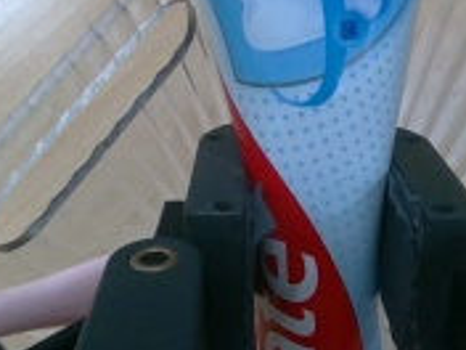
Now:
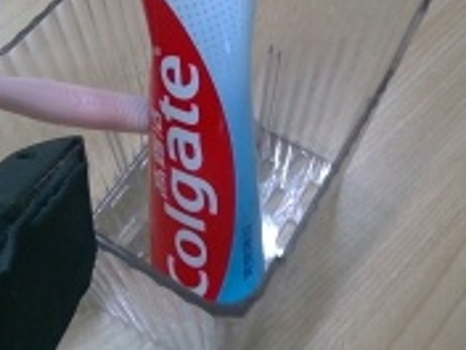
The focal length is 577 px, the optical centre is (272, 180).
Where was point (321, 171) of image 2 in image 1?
hidden
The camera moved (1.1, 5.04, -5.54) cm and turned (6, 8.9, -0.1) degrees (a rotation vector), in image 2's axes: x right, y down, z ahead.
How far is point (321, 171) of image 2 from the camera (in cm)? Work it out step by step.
In image 1: hidden, so can't triangulate
Depth by eye ≈ 24.3 cm
